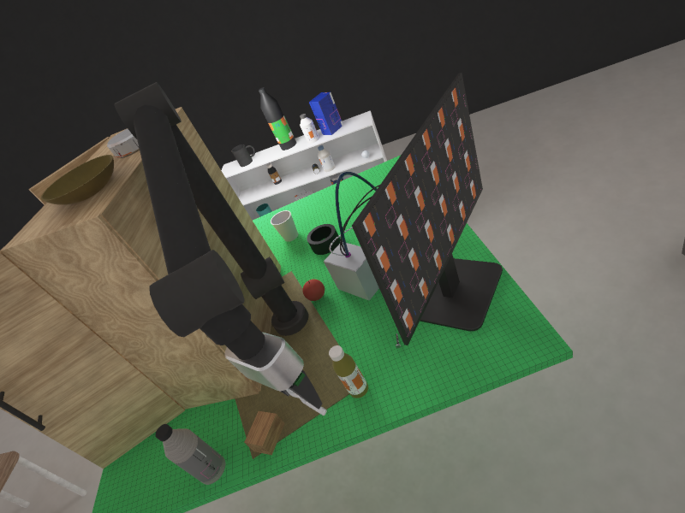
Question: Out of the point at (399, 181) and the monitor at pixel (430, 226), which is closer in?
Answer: The point at (399, 181)

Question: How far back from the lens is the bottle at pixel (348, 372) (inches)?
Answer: 35.2 in

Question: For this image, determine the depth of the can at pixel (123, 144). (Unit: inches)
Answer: 35.4 in

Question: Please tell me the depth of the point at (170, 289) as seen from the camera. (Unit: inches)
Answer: 19.7 in

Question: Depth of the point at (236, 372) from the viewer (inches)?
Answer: 39.5 in

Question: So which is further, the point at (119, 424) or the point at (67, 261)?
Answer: The point at (119, 424)

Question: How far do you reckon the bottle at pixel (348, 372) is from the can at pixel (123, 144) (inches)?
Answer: 26.7 in

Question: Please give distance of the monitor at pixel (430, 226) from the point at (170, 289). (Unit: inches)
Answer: 21.7 in

